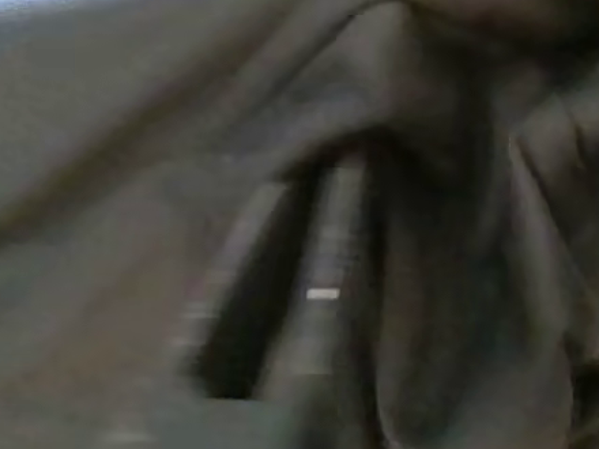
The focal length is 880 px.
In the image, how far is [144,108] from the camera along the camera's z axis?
0.498ft

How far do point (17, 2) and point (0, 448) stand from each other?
0.089 meters

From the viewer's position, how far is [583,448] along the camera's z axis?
13.4 cm

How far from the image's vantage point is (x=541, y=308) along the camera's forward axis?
12.5 cm

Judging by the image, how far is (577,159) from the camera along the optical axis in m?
0.123

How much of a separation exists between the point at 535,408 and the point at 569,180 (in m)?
0.034

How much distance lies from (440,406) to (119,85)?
0.244 feet

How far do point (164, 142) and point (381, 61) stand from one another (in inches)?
1.78

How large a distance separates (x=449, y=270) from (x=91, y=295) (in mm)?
62

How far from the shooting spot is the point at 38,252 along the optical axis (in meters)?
0.164

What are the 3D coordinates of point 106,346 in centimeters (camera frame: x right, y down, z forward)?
(-3.2, 2.0, 16.0)

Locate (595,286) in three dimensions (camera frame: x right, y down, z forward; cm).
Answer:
(4.3, 0.9, 12.4)

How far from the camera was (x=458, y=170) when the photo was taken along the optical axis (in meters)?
0.131

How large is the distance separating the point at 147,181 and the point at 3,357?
1.54 inches

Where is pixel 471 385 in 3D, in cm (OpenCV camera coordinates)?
(2.6, 2.4, 13.1)

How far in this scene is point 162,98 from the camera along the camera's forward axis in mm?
151

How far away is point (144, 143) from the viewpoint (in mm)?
156

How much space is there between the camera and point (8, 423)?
17.1 centimetres
